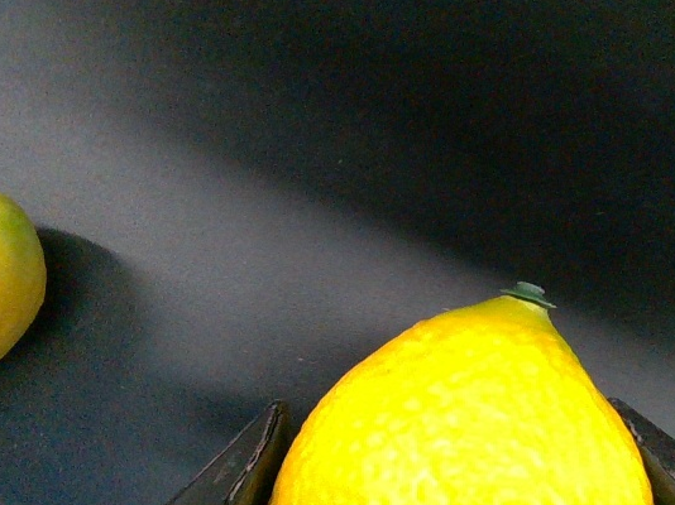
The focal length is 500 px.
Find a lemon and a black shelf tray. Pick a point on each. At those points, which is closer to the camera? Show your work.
Lemon: pixel (463, 477), depth ≈ 6.5 cm
Black shelf tray: pixel (312, 187), depth ≈ 18.5 cm
Depths: 6.5 < 18.5
Closer to the camera: lemon
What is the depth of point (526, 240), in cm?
18.4
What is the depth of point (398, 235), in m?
0.182
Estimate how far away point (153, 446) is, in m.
0.167
